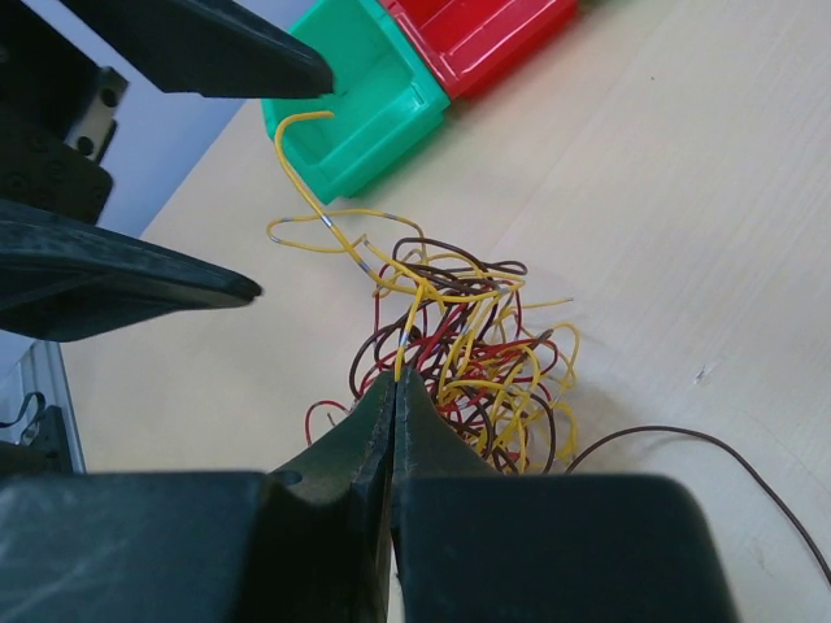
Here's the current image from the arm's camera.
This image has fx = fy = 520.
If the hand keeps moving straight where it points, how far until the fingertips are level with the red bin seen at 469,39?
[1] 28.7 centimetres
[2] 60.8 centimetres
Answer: [1] 28.7 centimetres
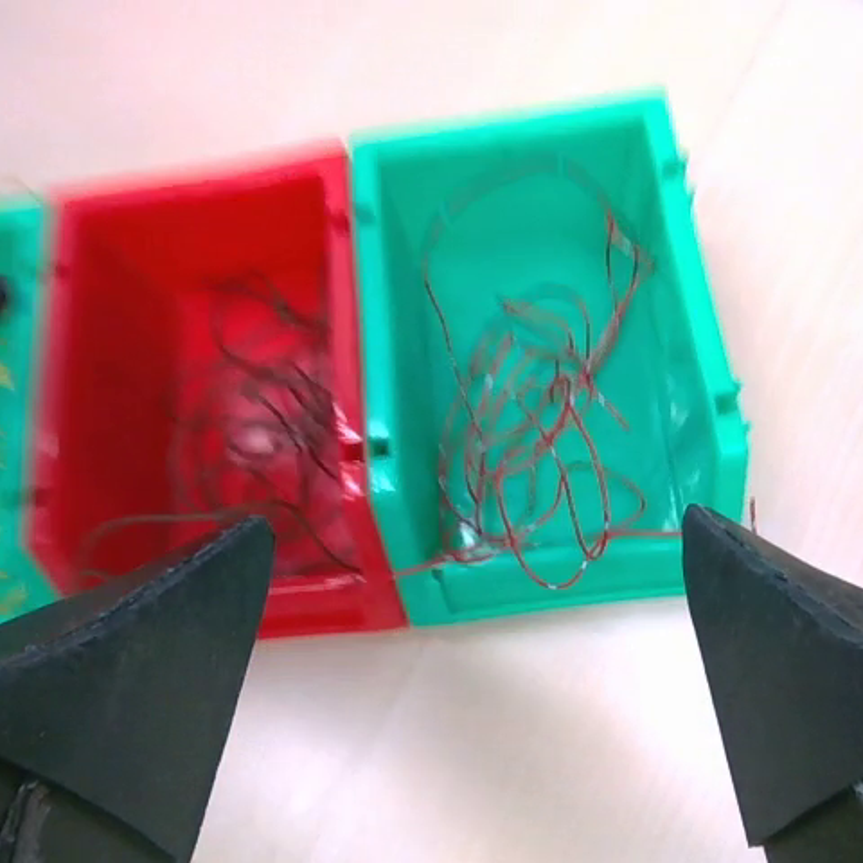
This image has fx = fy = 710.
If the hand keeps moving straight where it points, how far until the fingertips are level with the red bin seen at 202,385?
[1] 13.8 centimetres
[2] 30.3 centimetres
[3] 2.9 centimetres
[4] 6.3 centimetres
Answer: [1] 13.8 centimetres
